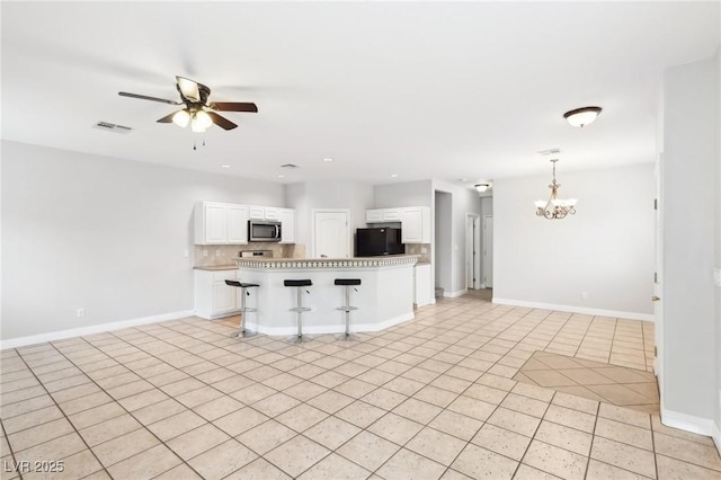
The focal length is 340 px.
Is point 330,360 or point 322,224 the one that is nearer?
point 330,360

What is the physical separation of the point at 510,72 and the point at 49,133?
5209 mm

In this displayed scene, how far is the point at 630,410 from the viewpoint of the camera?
291 cm

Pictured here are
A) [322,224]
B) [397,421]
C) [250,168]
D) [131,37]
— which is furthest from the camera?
[322,224]

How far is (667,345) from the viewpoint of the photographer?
2615mm

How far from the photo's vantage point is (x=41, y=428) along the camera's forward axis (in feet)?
8.65

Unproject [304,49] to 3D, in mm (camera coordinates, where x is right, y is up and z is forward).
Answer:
(-379, 1299, 2336)

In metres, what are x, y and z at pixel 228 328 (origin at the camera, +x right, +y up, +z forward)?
(-2.12, -1.42, 5.50)

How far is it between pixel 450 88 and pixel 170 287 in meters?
5.58

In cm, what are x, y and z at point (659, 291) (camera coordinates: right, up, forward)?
(264, -45, 303)

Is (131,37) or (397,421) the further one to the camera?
(397,421)

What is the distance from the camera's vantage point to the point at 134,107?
3383 mm

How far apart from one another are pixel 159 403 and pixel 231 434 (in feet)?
3.09

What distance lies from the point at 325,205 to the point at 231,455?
5744 millimetres

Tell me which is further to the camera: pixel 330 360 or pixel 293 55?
pixel 330 360

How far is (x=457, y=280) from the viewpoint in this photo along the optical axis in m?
8.39

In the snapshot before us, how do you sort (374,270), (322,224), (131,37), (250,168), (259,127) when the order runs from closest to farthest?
(131,37) < (259,127) < (374,270) < (250,168) < (322,224)

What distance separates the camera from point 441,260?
8.30m

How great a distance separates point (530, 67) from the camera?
2572 mm

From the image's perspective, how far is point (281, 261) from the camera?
4.94 metres

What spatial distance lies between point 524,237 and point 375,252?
3044mm

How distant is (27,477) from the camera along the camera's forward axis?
2109 millimetres

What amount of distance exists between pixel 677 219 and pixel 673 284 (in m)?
0.49
